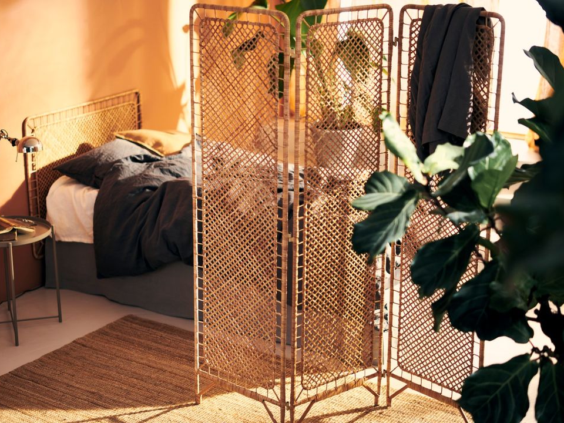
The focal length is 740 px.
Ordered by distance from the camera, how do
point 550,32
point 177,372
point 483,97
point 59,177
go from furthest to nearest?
point 550,32, point 59,177, point 177,372, point 483,97

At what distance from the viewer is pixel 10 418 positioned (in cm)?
300

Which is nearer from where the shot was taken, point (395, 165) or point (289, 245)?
point (395, 165)

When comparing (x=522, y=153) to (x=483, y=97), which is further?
(x=522, y=153)

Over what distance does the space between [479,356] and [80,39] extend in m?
3.10

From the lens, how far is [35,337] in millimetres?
3755

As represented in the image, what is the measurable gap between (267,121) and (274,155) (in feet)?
0.42

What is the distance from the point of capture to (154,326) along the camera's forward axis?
12.8ft

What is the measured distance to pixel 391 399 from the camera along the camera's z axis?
322 centimetres

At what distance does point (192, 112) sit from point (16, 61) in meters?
1.80

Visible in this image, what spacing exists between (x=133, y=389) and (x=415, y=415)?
123 centimetres

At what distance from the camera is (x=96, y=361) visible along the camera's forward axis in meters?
3.52

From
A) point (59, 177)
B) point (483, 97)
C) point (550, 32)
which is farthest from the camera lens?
point (550, 32)

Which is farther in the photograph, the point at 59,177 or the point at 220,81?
the point at 59,177

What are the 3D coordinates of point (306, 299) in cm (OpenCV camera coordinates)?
(10, 35, 292)

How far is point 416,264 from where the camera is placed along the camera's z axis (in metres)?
1.92

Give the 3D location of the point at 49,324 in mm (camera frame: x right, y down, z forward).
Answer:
(-1246, 605, 3906)

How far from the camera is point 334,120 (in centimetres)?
274

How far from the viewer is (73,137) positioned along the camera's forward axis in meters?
4.54

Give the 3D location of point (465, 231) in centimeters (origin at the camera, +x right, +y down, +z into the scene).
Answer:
(48, 5, 195)

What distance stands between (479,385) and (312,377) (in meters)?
1.14

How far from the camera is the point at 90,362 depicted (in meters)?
3.50

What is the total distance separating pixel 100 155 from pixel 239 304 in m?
1.76
